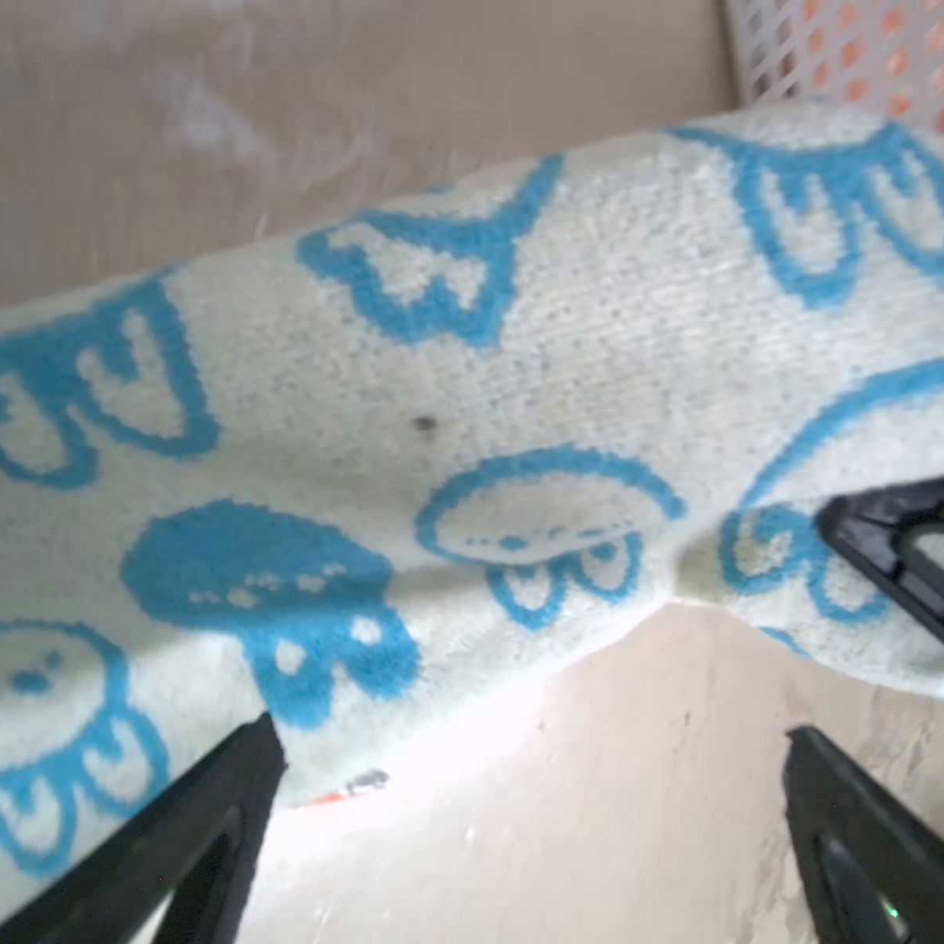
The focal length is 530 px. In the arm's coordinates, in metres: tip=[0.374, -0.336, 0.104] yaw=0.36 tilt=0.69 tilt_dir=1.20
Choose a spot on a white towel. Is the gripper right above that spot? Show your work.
White towel: pixel (524, 391)
Where the gripper would land: (441, 679)
Error right in the image ~ -0.001 m
Error up in the image ~ 0.061 m
Image right, in the arm's axes = (cos(yaw), sin(yaw)) = (cos(0.36), sin(0.36)) = (0.936, 0.352)
Image up, in the arm's axes = (-sin(yaw), cos(yaw)) = (-0.352, 0.936)
Move = error right * image right + error up * image up = -0.001 * (0.936, 0.352) + 0.061 * (-0.352, 0.936) = (-0.022, 0.057) m
Target = tip + move = (0.374, -0.336) + (-0.022, 0.057) = (0.352, -0.279) m
Length of the move = sqrt((-0.022)**2 + 0.057**2) = 0.061 m
Lined up (within 0.02 m)? 0.061 >= 0.02, so no
